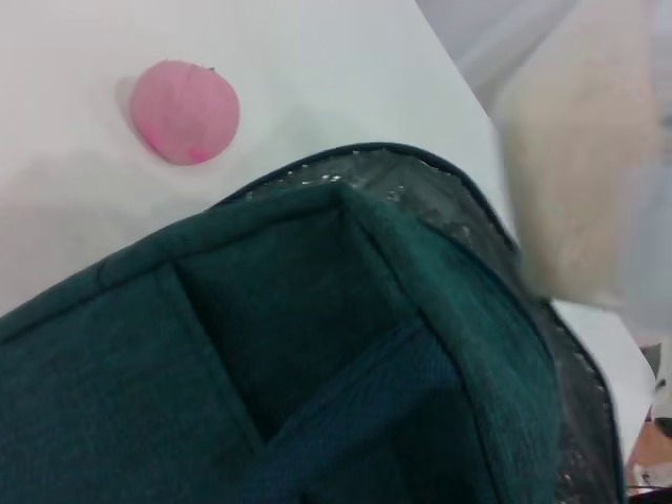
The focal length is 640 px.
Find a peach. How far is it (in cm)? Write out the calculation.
Location: (186, 111)
Edge pixels: (131, 99), (237, 129)
Size in pixels = √((237 - 131)² + (129 - 99)²) = 110 px
Physical size ≈ 6.8 cm
Depth = focal length · physical size / size in pixels = 640 · 6.8 / 110 = 39.6 cm
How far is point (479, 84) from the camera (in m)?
1.362
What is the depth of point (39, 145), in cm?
35.1
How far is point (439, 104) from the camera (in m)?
0.710
